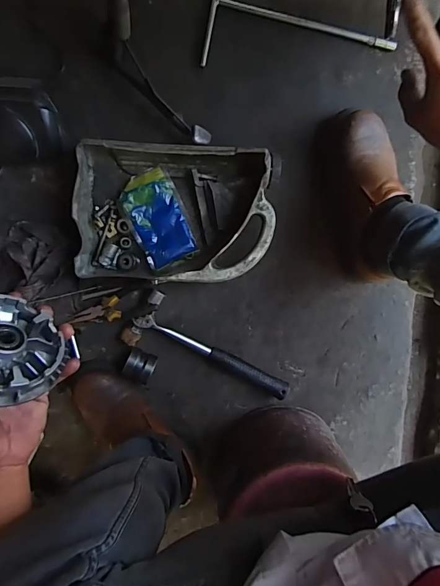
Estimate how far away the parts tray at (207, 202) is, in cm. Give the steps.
Edge pixels: (71, 210), (274, 210)
Physical span ≈ 32.7 cm
Span in the image = 274 - 71 = 203 px
Focal length ≈ 370 px
Distance = focal length × physical span / span in the image = 370 × 32.7 / 203 = 59.6 cm
